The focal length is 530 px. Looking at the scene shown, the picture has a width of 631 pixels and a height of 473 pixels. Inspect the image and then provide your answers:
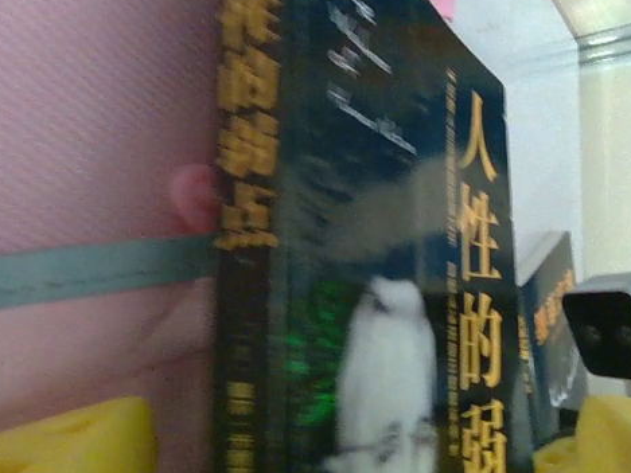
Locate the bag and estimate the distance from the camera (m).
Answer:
[59, 79], 0.101 m

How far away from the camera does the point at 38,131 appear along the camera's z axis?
98mm

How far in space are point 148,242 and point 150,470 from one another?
0.044 meters

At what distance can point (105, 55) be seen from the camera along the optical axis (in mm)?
107

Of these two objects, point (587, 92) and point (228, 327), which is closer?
point (228, 327)

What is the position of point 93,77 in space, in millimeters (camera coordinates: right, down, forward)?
(-43, -31, 105)

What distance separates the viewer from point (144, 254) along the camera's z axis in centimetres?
11.2

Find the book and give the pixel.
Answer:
[370, 241]

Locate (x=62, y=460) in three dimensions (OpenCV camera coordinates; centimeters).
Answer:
(-3.3, 3.0, 7.3)

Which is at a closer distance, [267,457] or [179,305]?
[267,457]

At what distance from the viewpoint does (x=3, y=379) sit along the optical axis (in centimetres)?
9.2

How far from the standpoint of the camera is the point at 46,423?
84mm

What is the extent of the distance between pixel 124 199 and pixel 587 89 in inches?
28.23

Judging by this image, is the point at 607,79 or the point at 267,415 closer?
the point at 267,415

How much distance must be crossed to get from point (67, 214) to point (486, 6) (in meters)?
0.392

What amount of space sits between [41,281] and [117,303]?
1.5cm

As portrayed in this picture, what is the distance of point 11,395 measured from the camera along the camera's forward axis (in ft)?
0.305

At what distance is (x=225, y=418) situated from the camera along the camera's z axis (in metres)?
0.089

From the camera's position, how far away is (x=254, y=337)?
89mm
